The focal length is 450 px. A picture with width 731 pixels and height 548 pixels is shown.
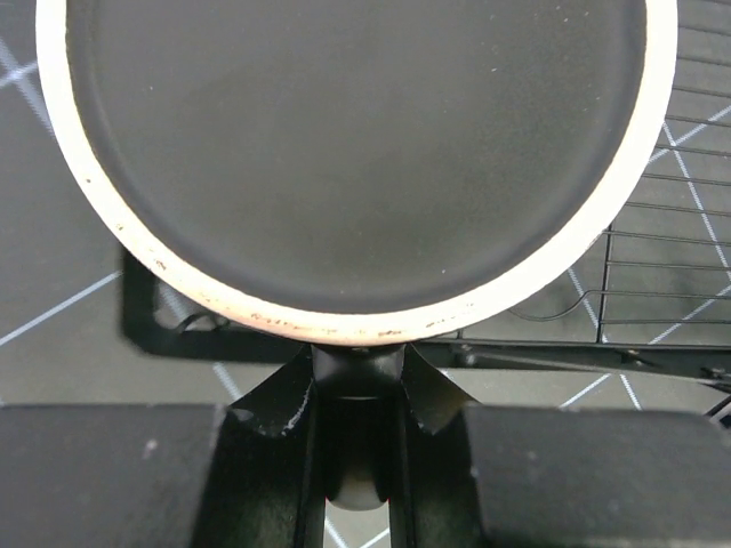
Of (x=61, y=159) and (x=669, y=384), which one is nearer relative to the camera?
(x=61, y=159)

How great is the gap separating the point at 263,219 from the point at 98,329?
212 mm

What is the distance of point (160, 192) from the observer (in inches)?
2.84

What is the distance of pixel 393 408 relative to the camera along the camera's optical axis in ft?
0.259

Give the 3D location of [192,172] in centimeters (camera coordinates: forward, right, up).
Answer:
(7.3, -2.8, 1.7)

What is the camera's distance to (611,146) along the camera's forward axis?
70 millimetres

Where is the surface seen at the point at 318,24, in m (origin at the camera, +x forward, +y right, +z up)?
(0.073, -0.008, 0.042)

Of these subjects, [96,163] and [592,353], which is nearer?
[96,163]

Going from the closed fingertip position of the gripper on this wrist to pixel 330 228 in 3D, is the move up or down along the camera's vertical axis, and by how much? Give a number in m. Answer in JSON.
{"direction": "up", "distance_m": 0.026}

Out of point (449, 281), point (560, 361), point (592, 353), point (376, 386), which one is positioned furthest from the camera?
point (592, 353)

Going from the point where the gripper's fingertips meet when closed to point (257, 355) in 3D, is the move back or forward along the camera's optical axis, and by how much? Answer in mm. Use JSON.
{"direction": "forward", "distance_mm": 51}

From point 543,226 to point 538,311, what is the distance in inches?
9.03

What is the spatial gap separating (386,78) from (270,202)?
28 millimetres

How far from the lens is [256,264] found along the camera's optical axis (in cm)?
7.2

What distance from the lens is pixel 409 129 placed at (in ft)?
0.239

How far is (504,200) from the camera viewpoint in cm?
7.1

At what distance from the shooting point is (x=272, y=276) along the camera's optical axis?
71mm

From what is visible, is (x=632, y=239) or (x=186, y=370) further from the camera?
(x=632, y=239)

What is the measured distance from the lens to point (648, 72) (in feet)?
0.227

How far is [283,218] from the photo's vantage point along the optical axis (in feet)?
0.237

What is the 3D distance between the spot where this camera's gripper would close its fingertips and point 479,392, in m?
0.161

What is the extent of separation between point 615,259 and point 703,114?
11.3 centimetres

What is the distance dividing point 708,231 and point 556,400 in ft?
0.512

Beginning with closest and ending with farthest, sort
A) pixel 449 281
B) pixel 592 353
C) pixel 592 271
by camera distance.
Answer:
pixel 449 281
pixel 592 353
pixel 592 271

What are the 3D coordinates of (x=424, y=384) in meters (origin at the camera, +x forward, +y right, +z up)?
(0.092, 0.012, -0.022)

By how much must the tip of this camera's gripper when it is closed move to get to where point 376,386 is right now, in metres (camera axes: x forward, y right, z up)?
(-0.059, 0.005, -0.004)
